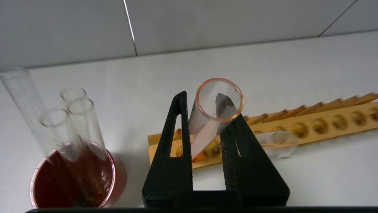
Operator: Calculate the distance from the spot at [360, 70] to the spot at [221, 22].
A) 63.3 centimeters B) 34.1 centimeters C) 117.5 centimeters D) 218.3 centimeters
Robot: B
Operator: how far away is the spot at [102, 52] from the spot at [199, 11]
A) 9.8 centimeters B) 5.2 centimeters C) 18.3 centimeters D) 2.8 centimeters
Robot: C
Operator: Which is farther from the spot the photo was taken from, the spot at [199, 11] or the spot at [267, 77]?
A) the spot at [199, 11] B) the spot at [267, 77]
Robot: B
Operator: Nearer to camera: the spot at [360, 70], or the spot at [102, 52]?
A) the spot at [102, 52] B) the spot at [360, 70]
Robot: A
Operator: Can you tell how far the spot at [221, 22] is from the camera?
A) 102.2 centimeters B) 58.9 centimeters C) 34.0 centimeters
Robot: C
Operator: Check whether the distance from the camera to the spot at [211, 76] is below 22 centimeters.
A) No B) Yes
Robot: A
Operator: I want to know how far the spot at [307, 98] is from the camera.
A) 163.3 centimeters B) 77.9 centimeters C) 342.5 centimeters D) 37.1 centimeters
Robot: D
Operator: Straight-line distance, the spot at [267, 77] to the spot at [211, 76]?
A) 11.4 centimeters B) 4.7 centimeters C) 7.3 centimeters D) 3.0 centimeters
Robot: A
